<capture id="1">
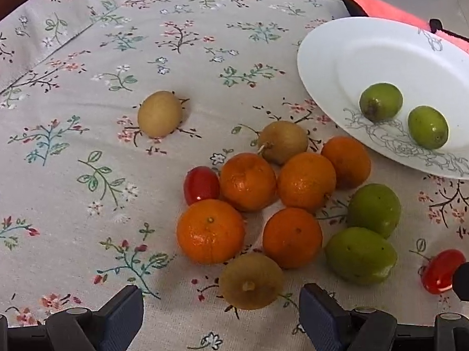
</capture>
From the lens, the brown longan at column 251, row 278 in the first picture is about 16.8 cm away.
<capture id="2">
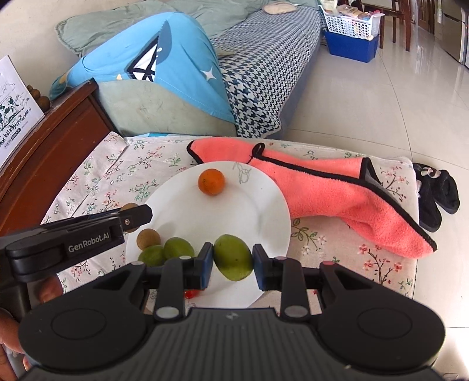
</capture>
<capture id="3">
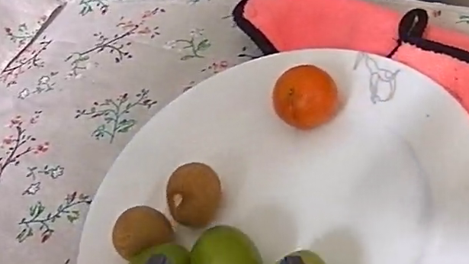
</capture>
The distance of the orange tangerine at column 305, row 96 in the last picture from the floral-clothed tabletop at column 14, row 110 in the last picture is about 23.7 cm.
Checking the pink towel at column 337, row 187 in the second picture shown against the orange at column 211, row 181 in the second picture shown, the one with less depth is the pink towel.
